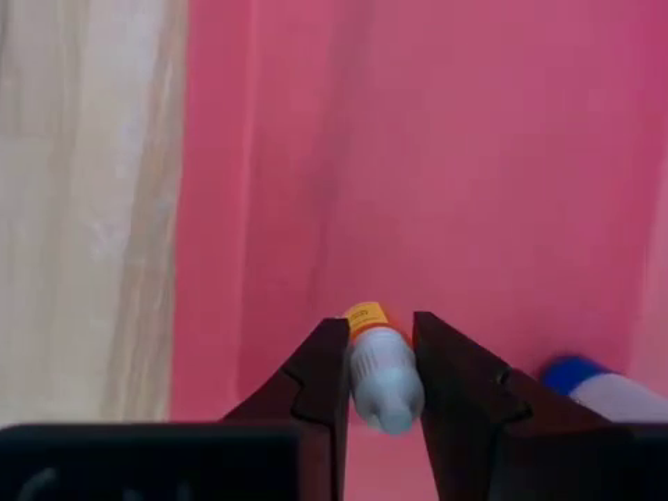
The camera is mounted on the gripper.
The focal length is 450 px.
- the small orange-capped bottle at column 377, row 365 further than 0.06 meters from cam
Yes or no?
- yes
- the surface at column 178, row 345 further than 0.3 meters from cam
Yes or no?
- no
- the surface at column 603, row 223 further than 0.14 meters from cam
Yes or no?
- yes
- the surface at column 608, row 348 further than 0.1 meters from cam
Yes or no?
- yes
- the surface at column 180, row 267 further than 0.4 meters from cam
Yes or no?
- no
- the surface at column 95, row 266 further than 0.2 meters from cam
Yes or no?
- no
